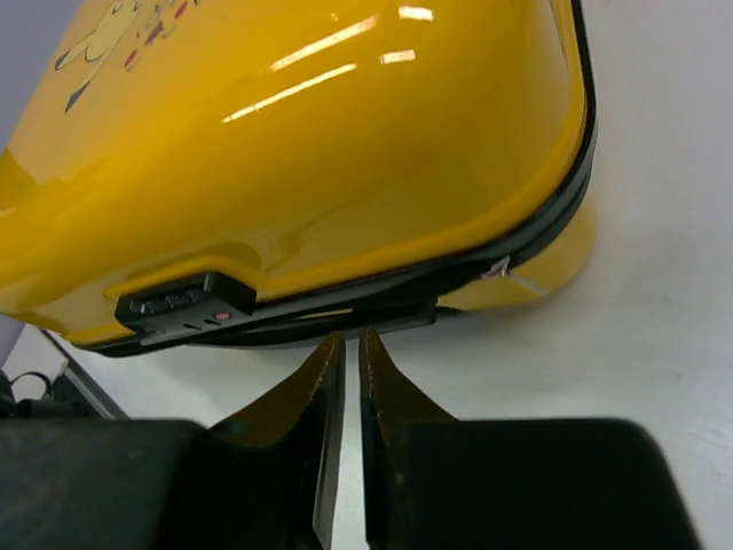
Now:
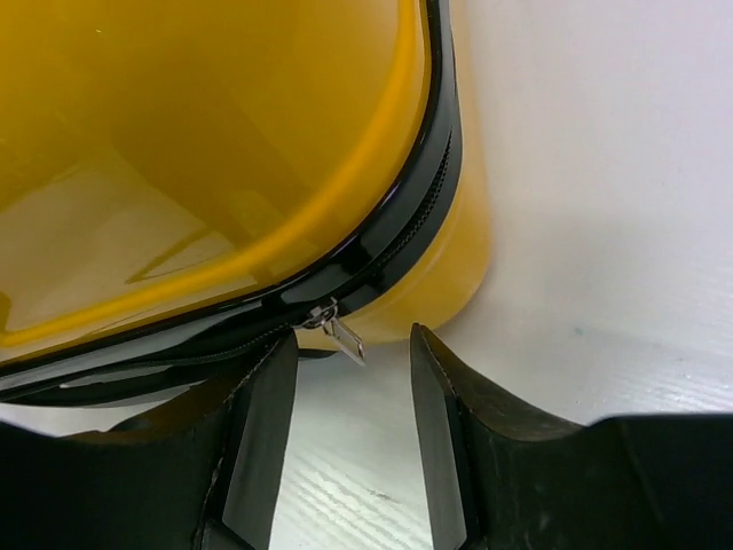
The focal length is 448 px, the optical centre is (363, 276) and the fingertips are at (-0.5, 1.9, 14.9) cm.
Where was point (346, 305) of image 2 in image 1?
[516, 260]
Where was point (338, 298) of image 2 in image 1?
[512, 256]
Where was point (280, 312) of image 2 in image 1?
[473, 265]
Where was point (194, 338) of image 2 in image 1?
[403, 283]
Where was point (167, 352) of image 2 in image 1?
[379, 294]
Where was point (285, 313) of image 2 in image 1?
[477, 266]
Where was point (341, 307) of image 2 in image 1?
[512, 262]
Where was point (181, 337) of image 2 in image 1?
[393, 283]
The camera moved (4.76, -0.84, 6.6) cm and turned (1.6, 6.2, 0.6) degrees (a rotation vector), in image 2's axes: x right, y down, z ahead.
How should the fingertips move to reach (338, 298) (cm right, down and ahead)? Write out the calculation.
Match in image 1: (512, 256)
Lens distortion: small
With the camera's turn undone = (512, 256) rotated by (-1.6, -6.2, -0.6) degrees = (460, 268)
Shift in x = 460 − 338 = 122 px
Pixels from centre = 460 − 363 = 97 px
Depth = (focal length × move right − pixels from centre × move ahead) ÷ shift = (448 × 4.76 − 97 × 6.6) ÷ 122 = (2132.48 − 640.2) ÷ 122 = 1492.28 ÷ 122 = 12.2 cm
Right of the camera = (x − centre x) × depth ÷ focal length = (338 − 363) × 12.2 ÷ 448 = -0.7 cm
Down from the camera = (y − centre y) × depth ÷ focal length = (298 − 276) × 12.2 ÷ 448 = 0.6 cm
Offset = (right, down, depth) − fingertips = (-0.7, 0.6, 12.2) − (-0.5, 1.9, 14.9) = (-0.2, -1.3, -2.7) cm
Between the fingers? no
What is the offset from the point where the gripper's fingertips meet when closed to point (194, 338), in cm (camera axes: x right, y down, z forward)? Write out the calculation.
Match in image 1: (403, 283)
Lens distortion: small
With the camera's turn undone = (403, 283) rotated by (-1.6, -6.2, -0.6) degrees = (355, 295)
Shift in x = 355 − 194 = 161 px
Pixels from centre = 355 − 363 = -8 px
Depth = (focal length × move right − pixels from centre × move ahead) ÷ shift = (448 × 4.76 − (-8) × 6.6) ÷ 161 = (2132.48 − (-52.8)) ÷ 161 = 2185.28 ÷ 161 = 13.6 cm
Right of the camera = (x − centre x) × depth ÷ focal length = (194 − 363) × 13.6 ÷ 448 = -5.1 cm
Down from the camera = (y − centre y) × depth ÷ focal length = (338 − 276) × 13.6 ÷ 448 = 1.9 cm
Offset = (right, down, depth) − fingertips = (-5.1, 1.9, 13.6) − (-0.5, 1.9, 14.9) = (-4.6, 0.0, -1.3) cm
Between the fingers? maybe
